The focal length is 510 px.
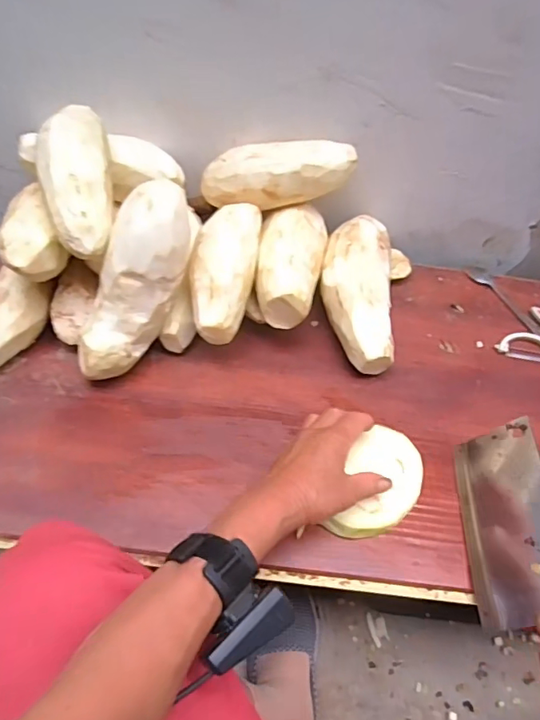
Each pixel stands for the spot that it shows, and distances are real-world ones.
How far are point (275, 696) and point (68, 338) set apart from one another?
1.431ft

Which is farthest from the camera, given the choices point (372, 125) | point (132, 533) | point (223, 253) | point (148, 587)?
point (372, 125)

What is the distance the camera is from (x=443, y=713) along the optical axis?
0.58 meters

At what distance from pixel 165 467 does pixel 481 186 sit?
460 mm

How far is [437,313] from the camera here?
1.947ft

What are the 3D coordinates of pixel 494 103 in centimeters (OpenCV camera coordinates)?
(22.0, -24.7, 51.8)

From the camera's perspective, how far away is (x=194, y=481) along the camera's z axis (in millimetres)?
464

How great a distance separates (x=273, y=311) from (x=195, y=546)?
254 mm

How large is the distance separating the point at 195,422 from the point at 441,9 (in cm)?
42.9

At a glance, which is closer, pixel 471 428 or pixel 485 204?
pixel 471 428

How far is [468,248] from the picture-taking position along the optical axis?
0.65 meters

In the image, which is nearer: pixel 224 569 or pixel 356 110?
pixel 224 569

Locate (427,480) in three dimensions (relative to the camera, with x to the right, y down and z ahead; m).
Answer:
(0.152, 0.117, 0.473)

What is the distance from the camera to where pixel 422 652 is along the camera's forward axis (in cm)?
61.7

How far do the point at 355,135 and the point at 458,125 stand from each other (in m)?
0.10

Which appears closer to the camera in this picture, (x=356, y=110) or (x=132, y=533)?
(x=132, y=533)

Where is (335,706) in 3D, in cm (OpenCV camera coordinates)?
(8.1, 42.8, 58.1)

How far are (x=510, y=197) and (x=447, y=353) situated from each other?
0.20m

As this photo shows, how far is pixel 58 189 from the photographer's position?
45.3cm

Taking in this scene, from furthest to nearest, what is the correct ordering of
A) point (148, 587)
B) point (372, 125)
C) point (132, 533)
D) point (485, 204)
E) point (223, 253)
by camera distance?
point (485, 204) → point (372, 125) → point (223, 253) → point (132, 533) → point (148, 587)

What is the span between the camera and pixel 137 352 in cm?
50.0

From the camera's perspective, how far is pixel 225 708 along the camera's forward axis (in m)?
0.37

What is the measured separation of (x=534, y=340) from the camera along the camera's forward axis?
1.871 ft
